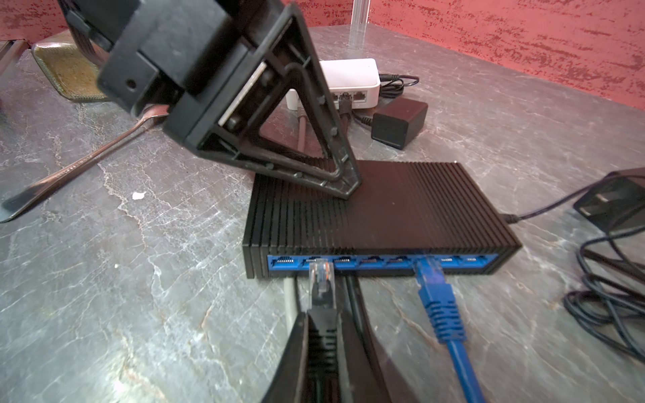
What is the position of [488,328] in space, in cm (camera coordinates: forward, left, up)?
(11.4, -8.6, -6.3)

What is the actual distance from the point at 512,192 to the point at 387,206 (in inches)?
5.27

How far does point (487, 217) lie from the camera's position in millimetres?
125

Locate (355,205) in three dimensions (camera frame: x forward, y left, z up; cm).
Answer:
(12.6, -2.0, -0.5)

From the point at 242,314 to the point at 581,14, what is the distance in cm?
59.9

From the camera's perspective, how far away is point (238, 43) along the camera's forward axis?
0.269 feet

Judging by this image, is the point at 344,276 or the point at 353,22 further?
the point at 353,22

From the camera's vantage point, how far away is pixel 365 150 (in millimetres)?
214

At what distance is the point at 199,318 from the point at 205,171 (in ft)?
0.355

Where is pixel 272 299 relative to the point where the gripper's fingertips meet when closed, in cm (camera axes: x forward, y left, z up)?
(2.4, 2.3, 0.0)

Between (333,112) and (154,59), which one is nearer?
(154,59)

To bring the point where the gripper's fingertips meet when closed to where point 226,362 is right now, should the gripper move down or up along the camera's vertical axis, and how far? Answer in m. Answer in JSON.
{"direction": "down", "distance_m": 0.018}

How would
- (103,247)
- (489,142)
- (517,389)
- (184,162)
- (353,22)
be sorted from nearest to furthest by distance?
(517,389)
(103,247)
(184,162)
(489,142)
(353,22)

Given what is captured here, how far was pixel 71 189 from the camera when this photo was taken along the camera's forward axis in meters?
0.160

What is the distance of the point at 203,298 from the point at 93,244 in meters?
0.079

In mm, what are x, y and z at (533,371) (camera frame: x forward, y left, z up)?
(103, -98, -75)

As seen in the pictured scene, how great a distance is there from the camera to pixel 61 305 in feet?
0.362

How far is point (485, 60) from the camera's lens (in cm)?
47.3

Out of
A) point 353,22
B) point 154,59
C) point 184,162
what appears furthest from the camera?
point 353,22

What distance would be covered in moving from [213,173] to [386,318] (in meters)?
0.155

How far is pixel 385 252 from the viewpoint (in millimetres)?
109

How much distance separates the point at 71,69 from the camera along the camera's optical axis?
0.738 ft

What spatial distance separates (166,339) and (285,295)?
56 millimetres

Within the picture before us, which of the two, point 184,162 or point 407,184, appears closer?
point 407,184

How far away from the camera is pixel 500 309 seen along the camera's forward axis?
121 mm

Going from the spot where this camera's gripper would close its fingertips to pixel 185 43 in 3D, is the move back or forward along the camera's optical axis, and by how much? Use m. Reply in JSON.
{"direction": "back", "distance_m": 0.023}

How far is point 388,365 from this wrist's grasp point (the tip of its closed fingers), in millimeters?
39
